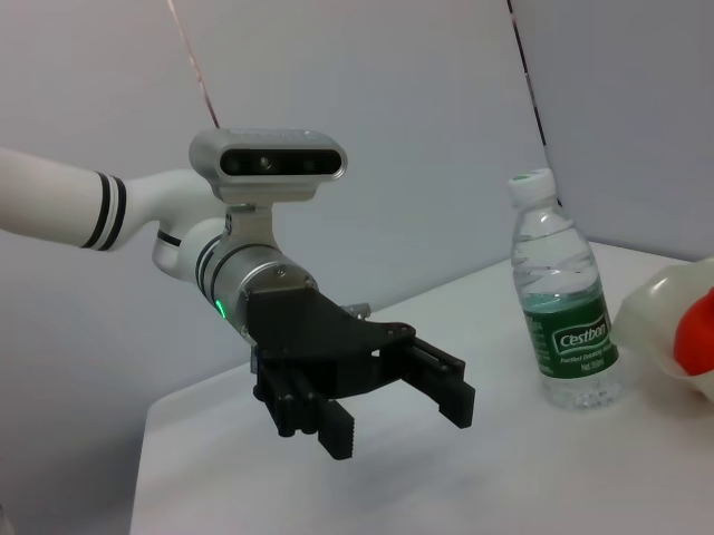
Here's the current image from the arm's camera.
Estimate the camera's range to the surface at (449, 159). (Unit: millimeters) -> Around 880 mm.
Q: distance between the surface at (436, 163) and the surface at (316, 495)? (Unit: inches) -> Roughly 19.6 in in a straight line.
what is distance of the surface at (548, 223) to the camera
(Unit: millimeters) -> 471 mm or so.
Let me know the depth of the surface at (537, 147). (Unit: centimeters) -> Roughly 90.8 cm.
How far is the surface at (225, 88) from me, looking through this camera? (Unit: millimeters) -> 797 mm or so.
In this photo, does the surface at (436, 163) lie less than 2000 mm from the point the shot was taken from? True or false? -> True
